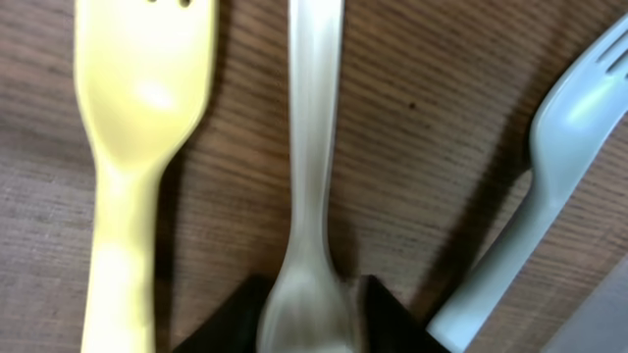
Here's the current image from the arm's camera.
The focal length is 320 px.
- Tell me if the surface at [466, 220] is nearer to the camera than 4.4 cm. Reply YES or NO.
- NO.
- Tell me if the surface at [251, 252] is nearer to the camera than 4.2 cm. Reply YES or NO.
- NO.
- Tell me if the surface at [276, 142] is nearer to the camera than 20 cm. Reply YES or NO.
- YES.
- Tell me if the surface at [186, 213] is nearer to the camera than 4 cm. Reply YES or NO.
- NO.
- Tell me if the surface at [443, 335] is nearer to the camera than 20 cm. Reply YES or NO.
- YES.
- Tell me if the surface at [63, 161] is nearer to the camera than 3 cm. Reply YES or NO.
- NO.
